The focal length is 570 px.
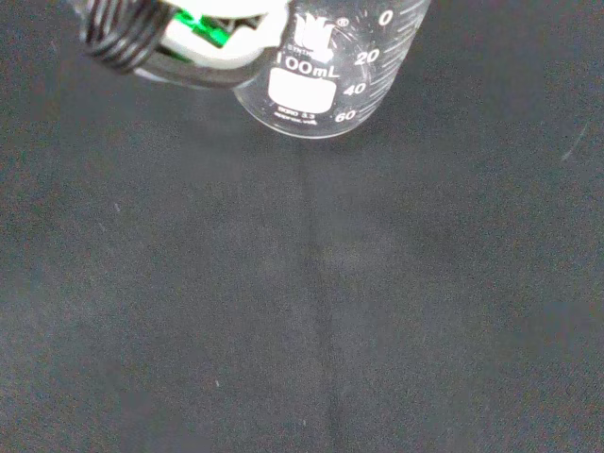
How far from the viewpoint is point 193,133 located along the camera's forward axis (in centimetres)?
22.0

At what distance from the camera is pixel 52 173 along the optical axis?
198 mm

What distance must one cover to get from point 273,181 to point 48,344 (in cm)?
9.4

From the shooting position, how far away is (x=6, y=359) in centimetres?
16.8

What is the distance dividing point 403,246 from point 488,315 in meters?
0.04

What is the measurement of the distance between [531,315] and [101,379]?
152 mm

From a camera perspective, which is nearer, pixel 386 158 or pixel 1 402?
pixel 1 402

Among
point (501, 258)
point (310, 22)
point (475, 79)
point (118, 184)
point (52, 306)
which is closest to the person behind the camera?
point (310, 22)

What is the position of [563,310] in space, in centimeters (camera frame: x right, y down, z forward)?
(9.8, 3.1, 22.1)

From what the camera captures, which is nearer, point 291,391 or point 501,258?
point 291,391

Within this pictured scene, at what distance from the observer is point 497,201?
239 mm

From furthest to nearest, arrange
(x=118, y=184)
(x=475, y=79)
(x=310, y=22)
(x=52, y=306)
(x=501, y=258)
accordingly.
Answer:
1. (x=475, y=79)
2. (x=501, y=258)
3. (x=118, y=184)
4. (x=52, y=306)
5. (x=310, y=22)

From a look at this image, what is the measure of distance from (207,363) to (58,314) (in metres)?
0.05

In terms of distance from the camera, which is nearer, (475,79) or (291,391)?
(291,391)

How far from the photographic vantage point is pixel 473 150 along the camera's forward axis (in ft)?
0.82

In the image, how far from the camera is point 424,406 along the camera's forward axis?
0.622 ft

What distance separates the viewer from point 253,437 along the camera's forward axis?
173 mm

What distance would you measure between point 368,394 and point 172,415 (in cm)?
6.2

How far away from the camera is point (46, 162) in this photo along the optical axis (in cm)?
20.0

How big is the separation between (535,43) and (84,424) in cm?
26.7

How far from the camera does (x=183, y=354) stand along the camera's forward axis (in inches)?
7.07

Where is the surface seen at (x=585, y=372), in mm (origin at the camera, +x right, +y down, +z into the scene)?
(101, 52, 210)

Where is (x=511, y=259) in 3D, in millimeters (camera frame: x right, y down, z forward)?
(81, 12, 226)
